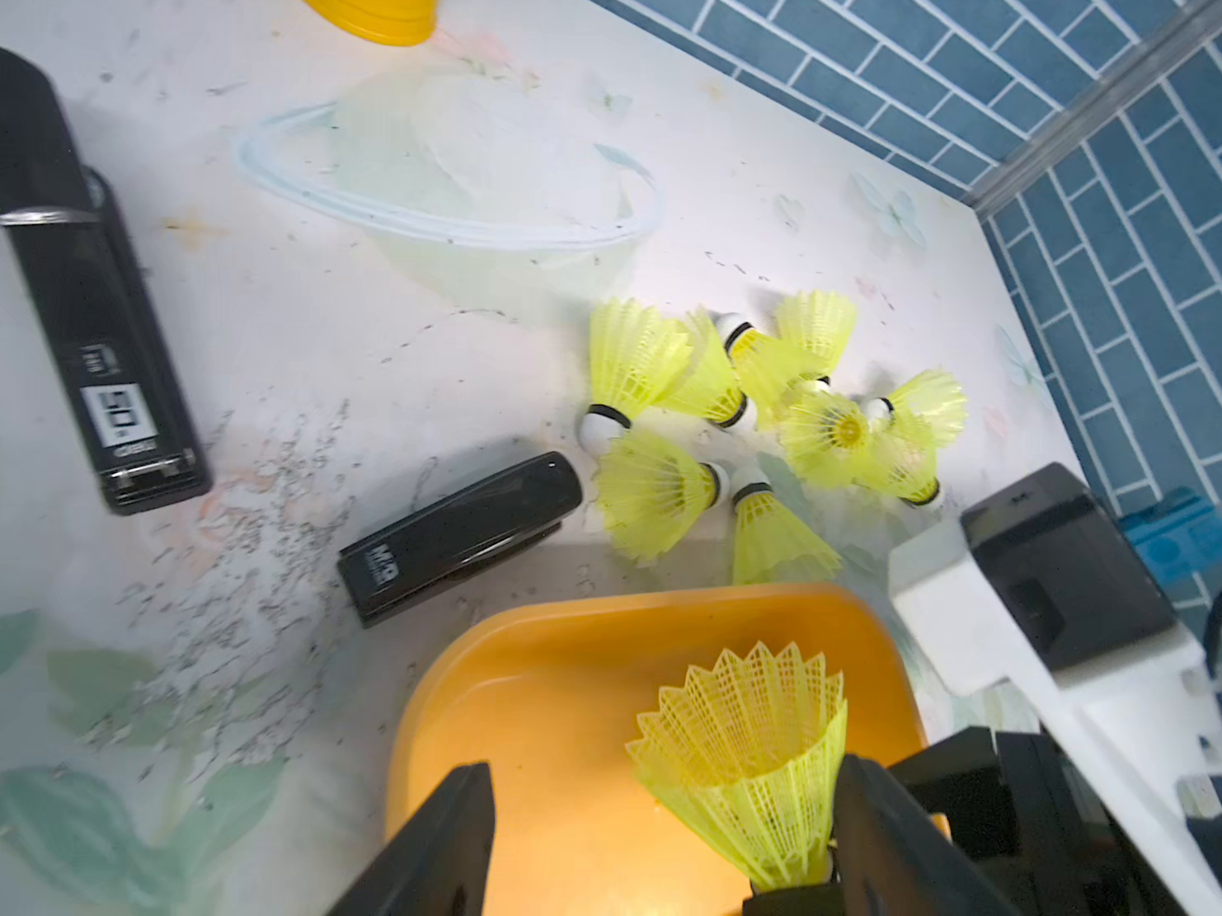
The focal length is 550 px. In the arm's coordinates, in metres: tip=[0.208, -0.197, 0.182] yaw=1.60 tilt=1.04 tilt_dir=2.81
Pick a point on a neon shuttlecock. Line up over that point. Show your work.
Neon shuttlecock: at (639, 354)
Spot straight below the gripper: (443, 763)
Gap right in the picture ≈ 0.063 m
Gap up in the picture ≈ 0.188 m
Picture right, in the arm's axes = (cos(yaw), sin(yaw)) = (cos(1.60), sin(1.60)) = (-0.029, 1.000)
Picture up, in the arm's axes = (-sin(yaw), cos(yaw)) = (-1.000, -0.029)
Move = gap right * picture right + gap up * picture up = 0.063 * (-0.029, 1.000) + 0.188 * (-1.000, -0.029) = (-0.190, 0.058) m
Target = tip + move = (0.208, -0.197) + (-0.190, 0.058) = (0.018, -0.139) m
Length of the move = sqrt((-0.190)^2 + 0.058^2) = 0.199 m
Already lined up (within 0.02 m)? 0.199 >= 0.02, so no
